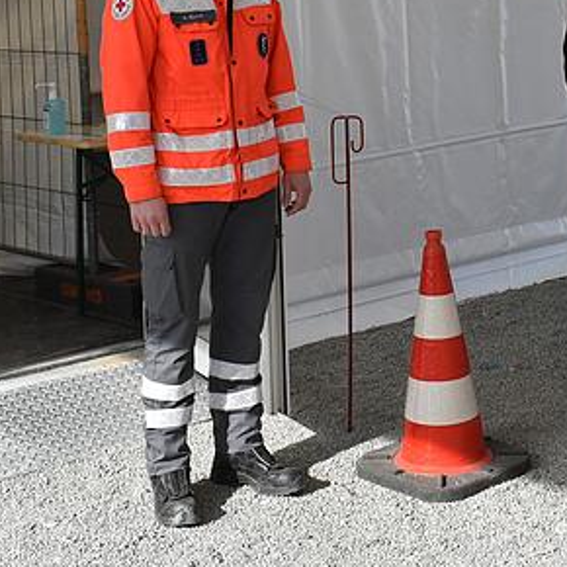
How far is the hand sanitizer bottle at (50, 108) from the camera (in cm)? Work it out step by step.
Opposite edges: (50, 81), (55, 135)
Actual size ≈ 25.3 cm
Size in the image = √((55 − 50)² + (135 − 81)²) = 54 px
Focal length ≈ 1540 px
Distance from the camera = focal length × actual size / size in the image = 1540 × 25.3 / 54 = 721.5 cm
